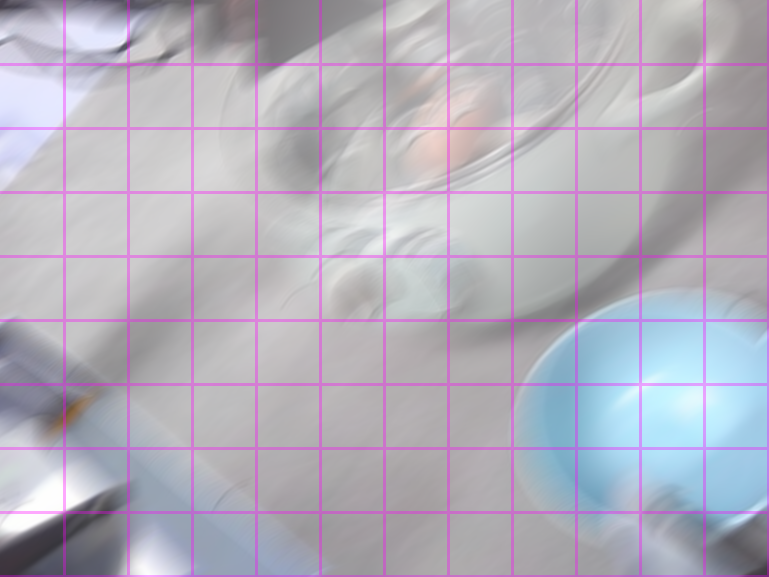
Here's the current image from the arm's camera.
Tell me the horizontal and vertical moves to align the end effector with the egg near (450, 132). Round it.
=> 4 centimetres right; 5 centimetres up
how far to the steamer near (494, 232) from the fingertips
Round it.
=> 24 centimetres
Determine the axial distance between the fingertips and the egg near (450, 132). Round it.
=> 33 centimetres
